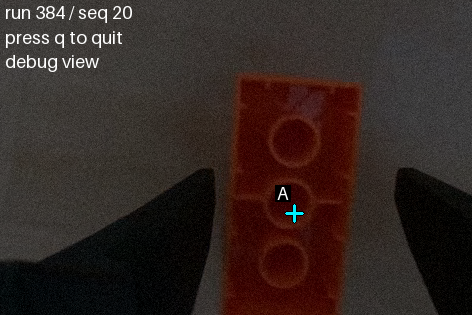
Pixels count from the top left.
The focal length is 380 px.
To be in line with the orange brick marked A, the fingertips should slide 0.004 m to the left.
